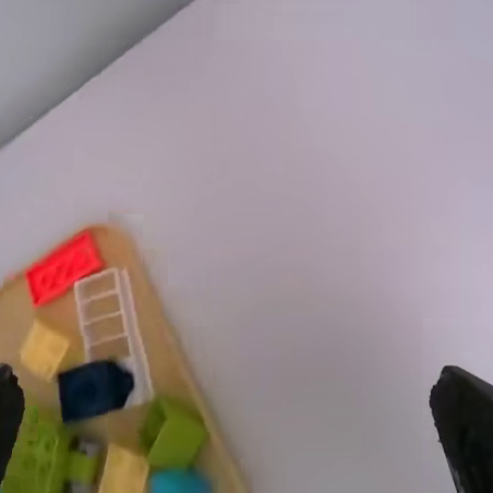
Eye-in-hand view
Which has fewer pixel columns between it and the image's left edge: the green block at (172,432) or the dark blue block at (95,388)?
The dark blue block
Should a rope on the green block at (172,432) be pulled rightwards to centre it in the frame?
Yes
